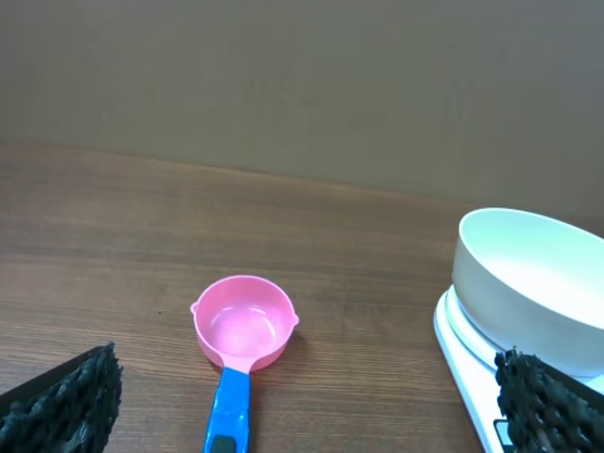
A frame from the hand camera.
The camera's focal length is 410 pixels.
**Question:** Find the displacement vector from the gripper fingertips to the blue handle, in cm, with components along the camera axes, x forward, y left, z up.
**Answer:** (14.5, 5.4, -8.5)

